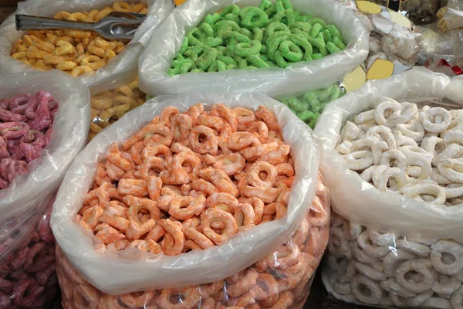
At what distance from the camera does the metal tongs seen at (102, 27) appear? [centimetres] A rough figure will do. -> 147 cm
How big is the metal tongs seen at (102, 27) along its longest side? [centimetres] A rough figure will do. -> 23 cm
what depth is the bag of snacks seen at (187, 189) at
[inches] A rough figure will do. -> 45 in
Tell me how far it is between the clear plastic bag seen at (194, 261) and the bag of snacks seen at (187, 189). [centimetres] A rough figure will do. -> 15 cm
